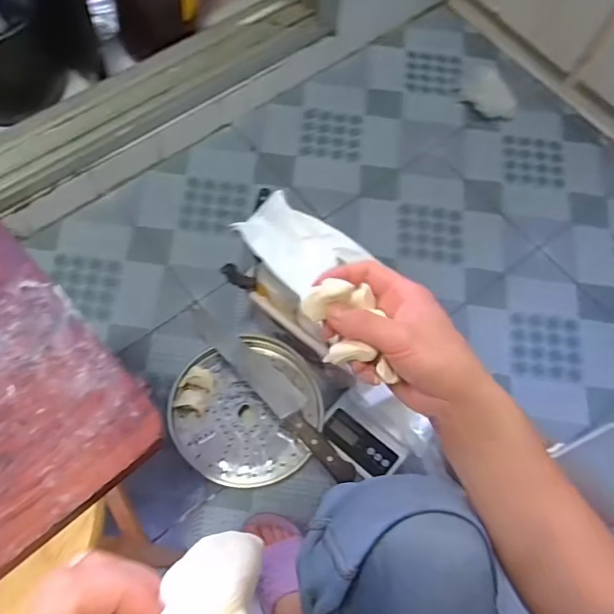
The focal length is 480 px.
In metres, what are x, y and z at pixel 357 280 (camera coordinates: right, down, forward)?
(0.033, -0.013, 0.362)

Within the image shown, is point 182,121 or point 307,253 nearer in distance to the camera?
point 307,253

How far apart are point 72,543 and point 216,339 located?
547mm

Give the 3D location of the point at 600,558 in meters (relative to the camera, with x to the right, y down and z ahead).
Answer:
(0.195, 0.172, 0.318)

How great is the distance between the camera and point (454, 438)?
343 mm

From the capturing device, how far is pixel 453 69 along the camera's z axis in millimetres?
1119

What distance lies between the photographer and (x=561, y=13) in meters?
1.03

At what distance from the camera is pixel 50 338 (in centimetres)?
32.7

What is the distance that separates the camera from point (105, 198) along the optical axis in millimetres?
933

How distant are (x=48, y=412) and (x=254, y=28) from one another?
0.89 m

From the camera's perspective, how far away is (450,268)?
3.102 feet

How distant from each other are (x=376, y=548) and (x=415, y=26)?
1.12 m

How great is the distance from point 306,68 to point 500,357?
0.68 meters

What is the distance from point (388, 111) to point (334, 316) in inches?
32.71

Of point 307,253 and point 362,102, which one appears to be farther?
point 362,102

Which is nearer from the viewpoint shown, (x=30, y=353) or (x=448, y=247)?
(x=30, y=353)

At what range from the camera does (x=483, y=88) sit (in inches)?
42.57

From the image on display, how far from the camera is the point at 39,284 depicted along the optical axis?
1.140 ft

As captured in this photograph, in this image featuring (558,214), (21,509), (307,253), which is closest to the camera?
(21,509)

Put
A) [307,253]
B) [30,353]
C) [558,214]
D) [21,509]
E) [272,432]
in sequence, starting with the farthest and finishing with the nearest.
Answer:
[558,214], [272,432], [307,253], [30,353], [21,509]

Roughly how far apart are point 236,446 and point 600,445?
1.958 feet

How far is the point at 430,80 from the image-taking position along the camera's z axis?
1.11 m

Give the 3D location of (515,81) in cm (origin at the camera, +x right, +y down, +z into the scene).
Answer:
(39.2, -41.1, 109.6)
